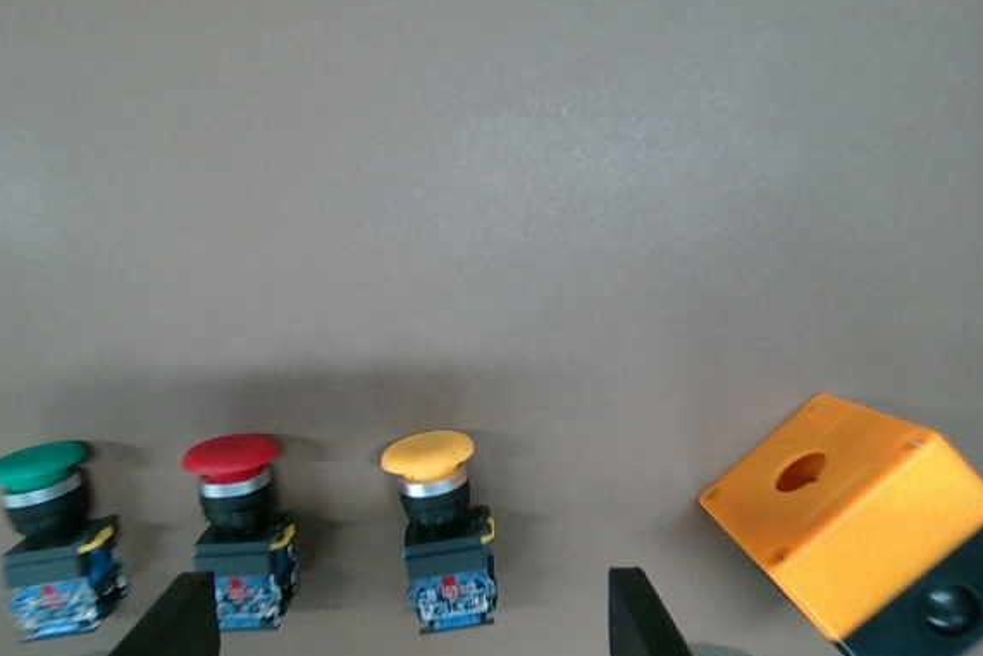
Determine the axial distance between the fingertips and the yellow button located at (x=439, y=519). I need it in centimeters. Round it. It's 10 centimeters.
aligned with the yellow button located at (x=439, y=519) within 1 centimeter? no
